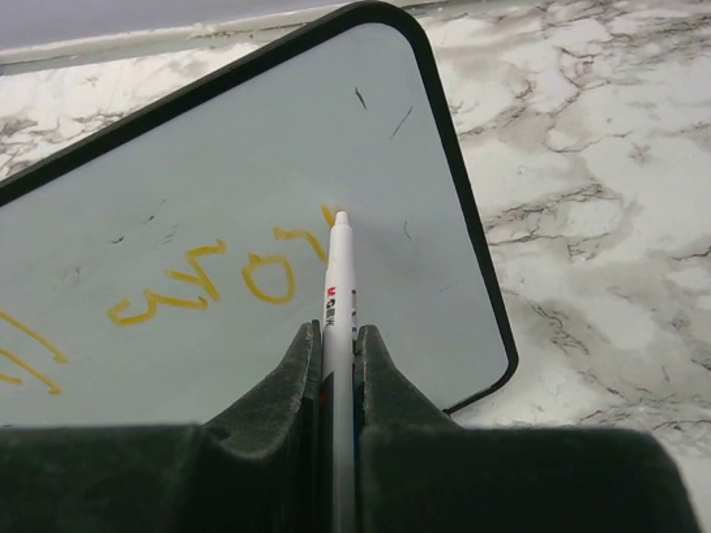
Prompt: What's the camera depth reading for the point at (454, 495), in cm?
Response: 3.1

Prompt: What's the camera depth reading for the point at (570, 236), in cm?
Response: 32.8

Prompt: What's the camera depth reading for the point at (28, 370), in cm?
Response: 18.8

Prompt: What's the camera depth reading for the point at (414, 193), in cm?
Response: 18.4

Prompt: What's the camera depth reading for the point at (572, 9), in cm?
Response: 40.9

